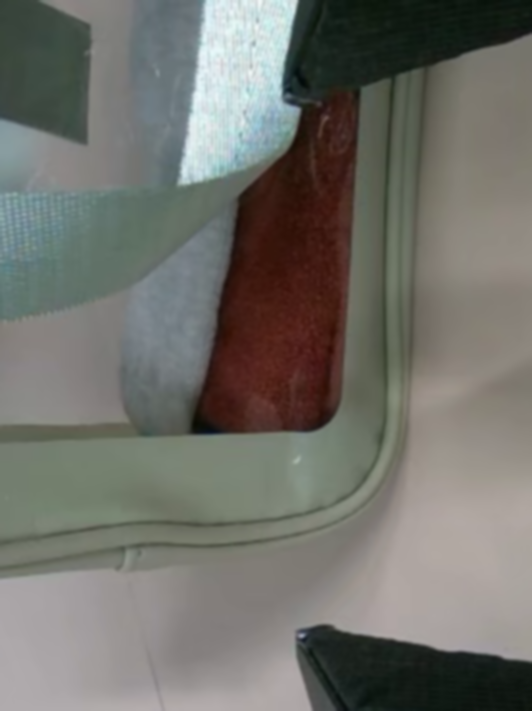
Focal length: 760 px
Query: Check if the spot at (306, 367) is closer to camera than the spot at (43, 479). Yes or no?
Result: no
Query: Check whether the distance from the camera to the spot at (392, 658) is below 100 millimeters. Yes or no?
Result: yes
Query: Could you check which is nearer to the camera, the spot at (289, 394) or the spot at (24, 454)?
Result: That's the spot at (24, 454).
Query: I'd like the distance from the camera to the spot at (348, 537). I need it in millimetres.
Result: Around 205 millimeters.
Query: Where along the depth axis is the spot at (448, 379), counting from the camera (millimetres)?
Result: That's 184 millimeters.
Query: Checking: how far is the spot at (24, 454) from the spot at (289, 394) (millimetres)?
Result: Close to 76 millimeters.
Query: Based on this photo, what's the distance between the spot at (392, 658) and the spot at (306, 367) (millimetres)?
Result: ~120 millimeters
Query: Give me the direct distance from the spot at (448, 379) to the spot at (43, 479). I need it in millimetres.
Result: About 97 millimeters, straight-line.
